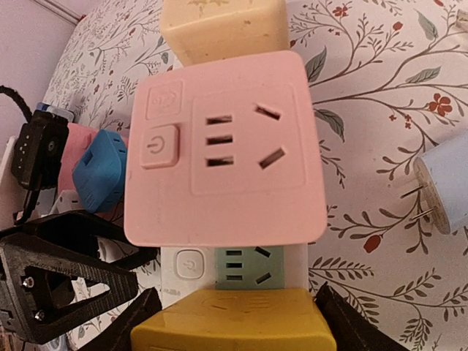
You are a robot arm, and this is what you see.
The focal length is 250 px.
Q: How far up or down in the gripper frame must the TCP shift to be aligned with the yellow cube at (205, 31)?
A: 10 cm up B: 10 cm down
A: A
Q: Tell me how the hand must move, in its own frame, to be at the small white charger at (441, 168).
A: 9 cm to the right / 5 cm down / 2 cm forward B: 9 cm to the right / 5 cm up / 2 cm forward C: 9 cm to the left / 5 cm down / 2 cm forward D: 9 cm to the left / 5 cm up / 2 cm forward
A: B
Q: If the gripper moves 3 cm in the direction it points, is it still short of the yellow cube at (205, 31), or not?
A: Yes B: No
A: A
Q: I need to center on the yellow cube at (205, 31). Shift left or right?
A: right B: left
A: B
